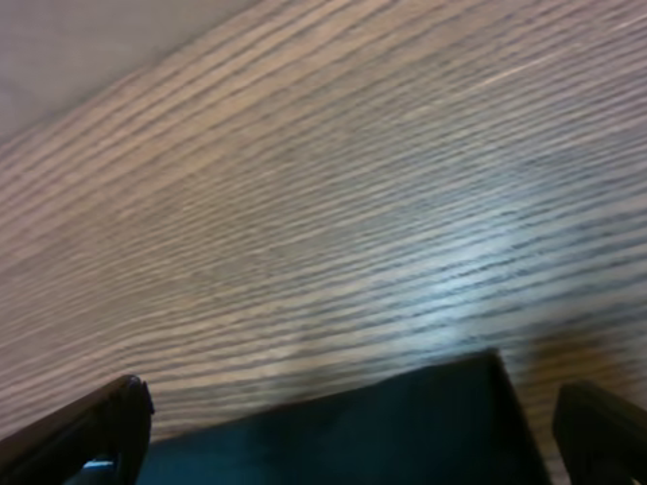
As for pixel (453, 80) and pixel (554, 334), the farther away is pixel (453, 80).
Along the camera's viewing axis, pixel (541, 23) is 14 cm out.
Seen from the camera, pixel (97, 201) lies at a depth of 21 cm.
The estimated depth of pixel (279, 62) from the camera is 18 cm.
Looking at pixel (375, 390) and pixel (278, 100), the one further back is pixel (278, 100).
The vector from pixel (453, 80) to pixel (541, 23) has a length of 3 cm.
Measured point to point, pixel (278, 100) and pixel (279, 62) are 2 cm apart.
